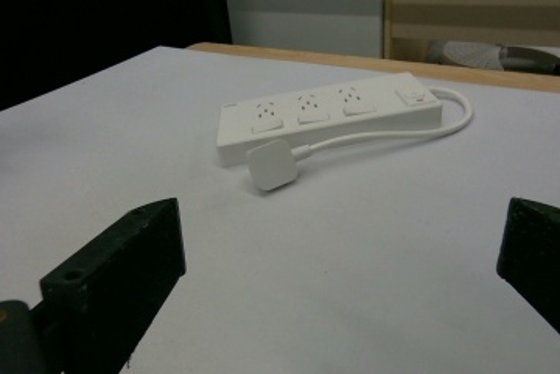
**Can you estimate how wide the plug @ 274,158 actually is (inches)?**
About 1.5 in.

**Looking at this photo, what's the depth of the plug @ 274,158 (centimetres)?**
27.3 cm.

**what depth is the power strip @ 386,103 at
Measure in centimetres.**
The camera is 32.6 cm from the power strip @ 386,103.

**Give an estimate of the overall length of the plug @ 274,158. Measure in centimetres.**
I'd guess 5.3 cm.

